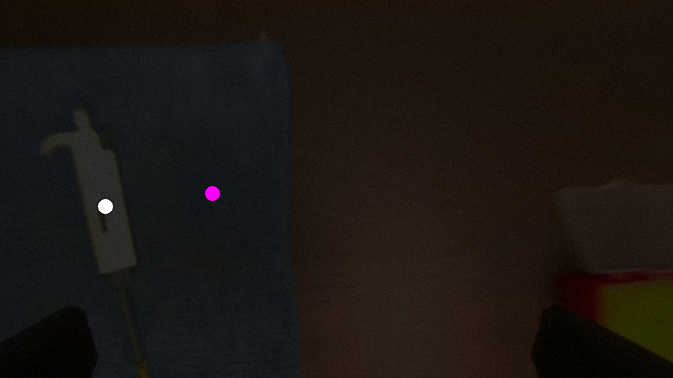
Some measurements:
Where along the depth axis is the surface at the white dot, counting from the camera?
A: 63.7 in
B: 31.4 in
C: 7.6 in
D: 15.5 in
D
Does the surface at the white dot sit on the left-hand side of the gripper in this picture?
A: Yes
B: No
A
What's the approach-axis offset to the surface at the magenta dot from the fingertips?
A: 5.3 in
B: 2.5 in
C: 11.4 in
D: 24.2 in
C
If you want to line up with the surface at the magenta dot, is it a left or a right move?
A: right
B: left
B
